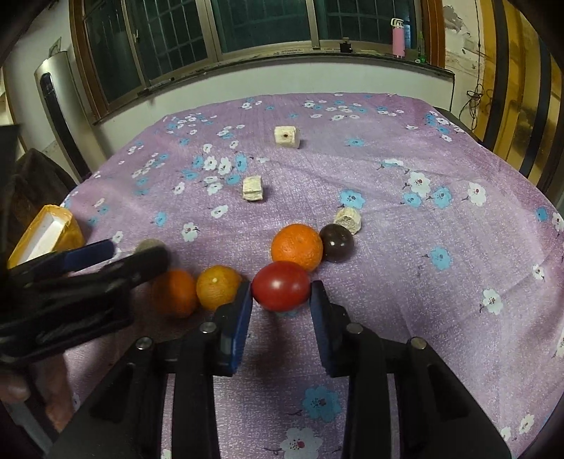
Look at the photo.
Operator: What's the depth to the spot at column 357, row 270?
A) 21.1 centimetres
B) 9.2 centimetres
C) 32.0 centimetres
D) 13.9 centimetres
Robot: D
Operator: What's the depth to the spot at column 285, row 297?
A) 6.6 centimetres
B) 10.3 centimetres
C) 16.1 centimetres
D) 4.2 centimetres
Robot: B
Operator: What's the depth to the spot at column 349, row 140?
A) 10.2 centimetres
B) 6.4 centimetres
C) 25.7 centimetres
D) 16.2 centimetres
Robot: C
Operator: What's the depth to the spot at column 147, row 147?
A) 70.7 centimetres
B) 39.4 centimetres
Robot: B
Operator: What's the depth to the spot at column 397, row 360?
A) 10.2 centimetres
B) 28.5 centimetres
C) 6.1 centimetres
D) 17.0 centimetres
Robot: C
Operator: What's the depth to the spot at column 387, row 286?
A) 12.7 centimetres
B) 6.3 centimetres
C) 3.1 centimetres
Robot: A
